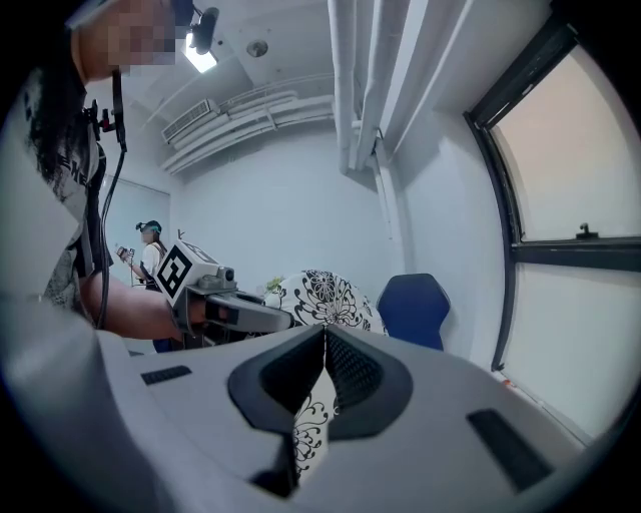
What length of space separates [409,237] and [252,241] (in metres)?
1.84

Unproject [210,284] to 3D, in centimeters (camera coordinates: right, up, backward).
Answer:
(-13.9, -3.7, -16.4)

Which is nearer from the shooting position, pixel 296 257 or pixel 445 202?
pixel 445 202

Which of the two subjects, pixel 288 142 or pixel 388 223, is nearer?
pixel 388 223

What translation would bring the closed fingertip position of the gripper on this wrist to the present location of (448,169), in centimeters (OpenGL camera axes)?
(70.9, 52.5, -52.1)

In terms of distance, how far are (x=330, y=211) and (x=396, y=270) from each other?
99.9 cm

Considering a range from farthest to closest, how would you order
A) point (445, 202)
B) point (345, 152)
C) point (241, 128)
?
1. point (241, 128)
2. point (345, 152)
3. point (445, 202)

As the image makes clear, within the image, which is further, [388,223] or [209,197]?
[209,197]

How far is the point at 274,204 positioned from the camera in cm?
183.9

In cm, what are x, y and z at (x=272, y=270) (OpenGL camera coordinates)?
(-61.7, -19.2, -185.9)

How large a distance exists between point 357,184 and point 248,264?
5.609 ft

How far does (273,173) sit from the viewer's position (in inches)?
72.21

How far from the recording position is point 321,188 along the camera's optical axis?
1.76 meters

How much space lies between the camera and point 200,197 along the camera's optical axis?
2.01 meters

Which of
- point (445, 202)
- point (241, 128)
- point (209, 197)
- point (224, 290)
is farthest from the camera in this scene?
point (209, 197)

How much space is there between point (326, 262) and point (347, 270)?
0.26m

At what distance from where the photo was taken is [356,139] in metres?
1.29

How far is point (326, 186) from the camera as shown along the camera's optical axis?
1749 millimetres

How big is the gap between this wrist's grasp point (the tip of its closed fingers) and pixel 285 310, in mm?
75

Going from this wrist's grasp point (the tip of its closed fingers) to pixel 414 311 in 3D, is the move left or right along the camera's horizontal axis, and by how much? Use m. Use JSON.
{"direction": "right", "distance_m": 0.589}

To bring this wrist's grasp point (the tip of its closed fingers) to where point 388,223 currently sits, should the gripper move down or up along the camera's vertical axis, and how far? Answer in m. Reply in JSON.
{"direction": "up", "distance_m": 0.328}

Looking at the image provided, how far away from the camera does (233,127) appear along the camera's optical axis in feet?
4.57

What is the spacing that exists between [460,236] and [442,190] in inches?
11.96

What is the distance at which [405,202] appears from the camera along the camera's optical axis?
1304 mm

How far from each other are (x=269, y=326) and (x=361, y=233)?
5.482 ft

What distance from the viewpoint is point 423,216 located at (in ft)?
3.40

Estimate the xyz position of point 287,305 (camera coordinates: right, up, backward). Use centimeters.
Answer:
(-4.0, -6.0, -17.4)
